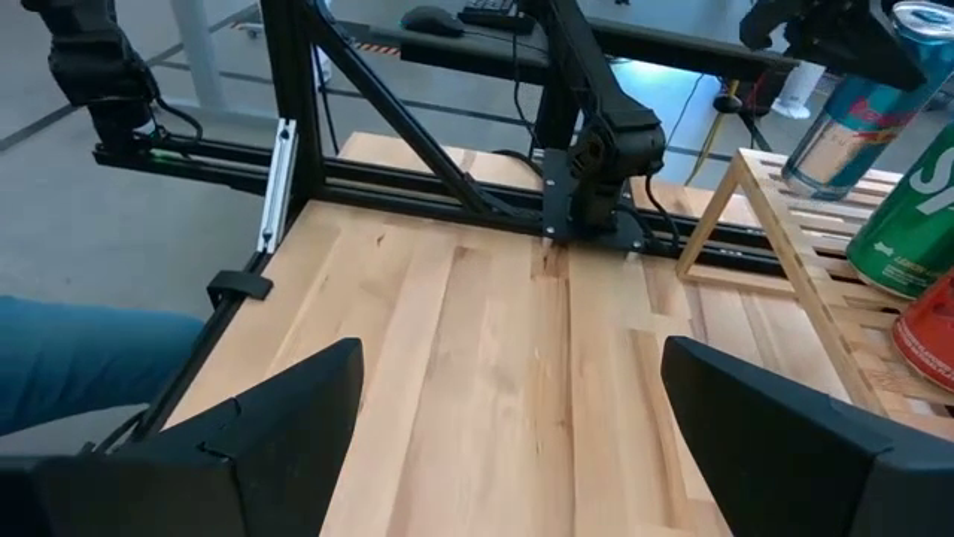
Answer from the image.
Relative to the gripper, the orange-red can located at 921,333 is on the right.
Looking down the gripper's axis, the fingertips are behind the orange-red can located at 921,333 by 154mm.
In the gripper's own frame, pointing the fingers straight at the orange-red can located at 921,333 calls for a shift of 253mm right and 76mm down.
